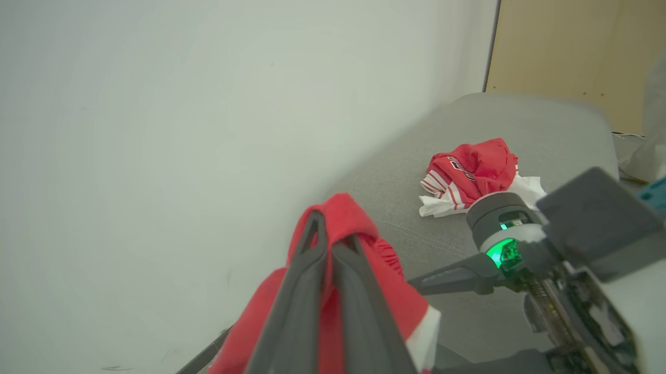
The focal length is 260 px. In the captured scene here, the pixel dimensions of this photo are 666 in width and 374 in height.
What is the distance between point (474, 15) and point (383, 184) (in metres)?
1.174

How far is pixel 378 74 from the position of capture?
755 millimetres

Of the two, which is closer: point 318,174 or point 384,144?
point 318,174

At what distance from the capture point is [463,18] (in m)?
1.100

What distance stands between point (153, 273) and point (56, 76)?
33.5cm

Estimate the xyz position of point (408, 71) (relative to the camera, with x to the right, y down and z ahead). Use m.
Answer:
(0.267, -0.379, 0.877)

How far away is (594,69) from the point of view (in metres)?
1.041

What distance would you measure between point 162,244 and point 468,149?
1.835 ft

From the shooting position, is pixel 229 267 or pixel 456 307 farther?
pixel 229 267

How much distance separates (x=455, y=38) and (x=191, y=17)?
3.674 ft

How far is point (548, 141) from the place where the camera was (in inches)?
24.07

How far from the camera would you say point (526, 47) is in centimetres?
120.3

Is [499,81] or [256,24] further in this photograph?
[499,81]

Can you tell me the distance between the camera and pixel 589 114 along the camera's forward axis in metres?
0.767

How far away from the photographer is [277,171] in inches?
23.08

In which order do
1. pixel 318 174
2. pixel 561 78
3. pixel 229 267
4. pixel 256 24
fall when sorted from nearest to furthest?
pixel 256 24 < pixel 229 267 < pixel 318 174 < pixel 561 78

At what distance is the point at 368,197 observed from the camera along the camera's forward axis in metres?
0.525

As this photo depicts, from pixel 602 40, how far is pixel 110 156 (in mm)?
1755

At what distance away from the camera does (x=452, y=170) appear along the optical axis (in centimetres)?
41.3

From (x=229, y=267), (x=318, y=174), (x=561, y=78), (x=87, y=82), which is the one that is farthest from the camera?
(x=561, y=78)

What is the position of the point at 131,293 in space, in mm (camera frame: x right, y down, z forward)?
(-347, 197, 423)

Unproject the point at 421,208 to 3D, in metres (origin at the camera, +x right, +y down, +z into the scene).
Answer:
(0.150, 0.048, 0.425)

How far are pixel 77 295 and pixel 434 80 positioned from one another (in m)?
1.237
